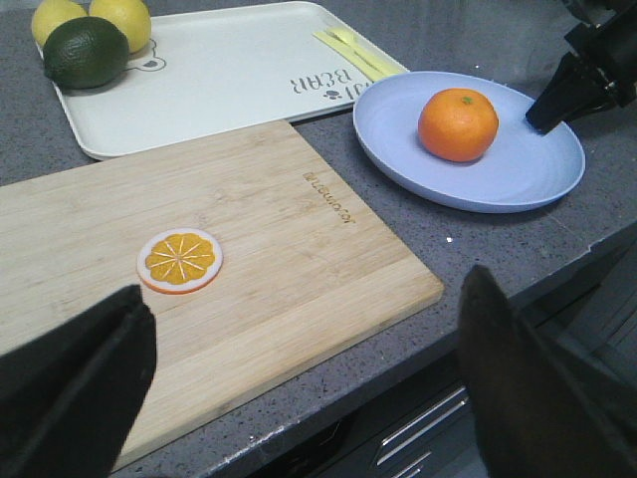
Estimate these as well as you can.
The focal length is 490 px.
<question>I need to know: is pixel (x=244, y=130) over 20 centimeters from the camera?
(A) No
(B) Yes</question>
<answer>B</answer>
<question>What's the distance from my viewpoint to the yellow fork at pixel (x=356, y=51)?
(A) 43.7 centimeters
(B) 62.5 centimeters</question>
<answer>B</answer>
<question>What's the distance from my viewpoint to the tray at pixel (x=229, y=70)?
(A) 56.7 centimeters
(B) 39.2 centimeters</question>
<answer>A</answer>
